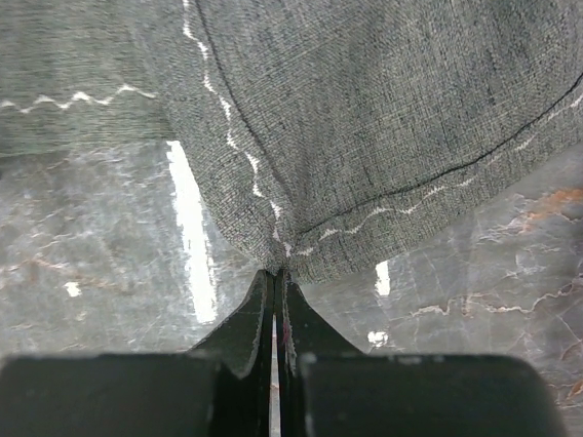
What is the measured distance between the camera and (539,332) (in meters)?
0.173

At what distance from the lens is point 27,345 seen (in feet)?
0.663

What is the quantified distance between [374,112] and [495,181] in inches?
2.07

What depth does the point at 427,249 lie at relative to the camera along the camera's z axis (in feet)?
0.551

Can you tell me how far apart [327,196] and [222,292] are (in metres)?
0.067

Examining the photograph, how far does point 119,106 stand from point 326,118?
8.5cm

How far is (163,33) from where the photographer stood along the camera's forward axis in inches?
5.85

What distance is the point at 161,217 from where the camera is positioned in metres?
0.175

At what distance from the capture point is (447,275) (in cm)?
17.0

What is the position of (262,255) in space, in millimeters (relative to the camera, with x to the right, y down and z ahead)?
(-12, 15, 165)

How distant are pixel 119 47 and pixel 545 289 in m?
0.199

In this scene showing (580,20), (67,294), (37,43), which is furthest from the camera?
(67,294)

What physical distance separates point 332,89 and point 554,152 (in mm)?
85

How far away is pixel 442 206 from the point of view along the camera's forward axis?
156mm

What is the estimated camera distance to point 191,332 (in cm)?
19.0

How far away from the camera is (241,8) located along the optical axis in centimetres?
14.3

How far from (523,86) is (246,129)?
0.326 ft

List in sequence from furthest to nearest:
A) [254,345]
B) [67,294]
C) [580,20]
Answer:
[67,294] > [580,20] > [254,345]

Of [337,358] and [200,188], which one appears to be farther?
[200,188]

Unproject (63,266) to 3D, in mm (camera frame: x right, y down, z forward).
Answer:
(-109, 23, 187)

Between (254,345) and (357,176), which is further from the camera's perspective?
(357,176)

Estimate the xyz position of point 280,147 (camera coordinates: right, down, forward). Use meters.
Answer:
(-0.004, -0.027, 0.155)

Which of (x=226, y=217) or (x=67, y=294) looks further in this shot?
(x=67, y=294)
